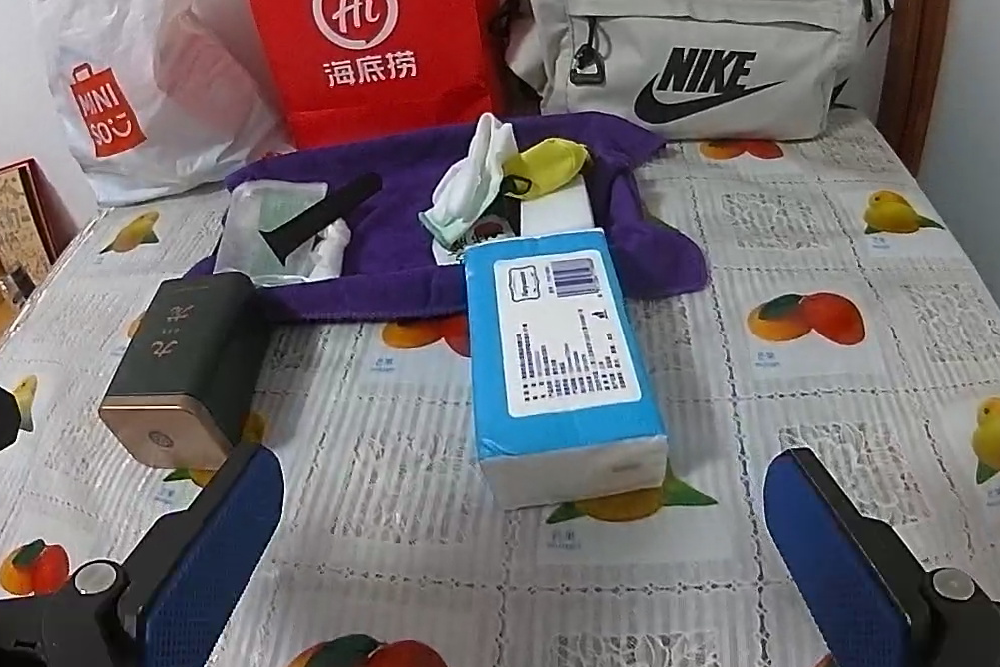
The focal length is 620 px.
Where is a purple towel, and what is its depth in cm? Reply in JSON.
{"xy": [409, 161], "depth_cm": 56.9}
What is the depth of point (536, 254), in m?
0.370
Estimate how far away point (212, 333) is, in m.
0.346
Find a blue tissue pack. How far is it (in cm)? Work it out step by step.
Pixel: (564, 404)
Opposite edges: (471, 377), (641, 359)
Size in pixels = √((641 - 471)² + (377 - 359)²) = 171 px
Actual size ≈ 8.6 cm
Distance = focal length · actual size / size in pixels = 620 · 8.6 / 171 = 31.2 cm
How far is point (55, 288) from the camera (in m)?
0.509
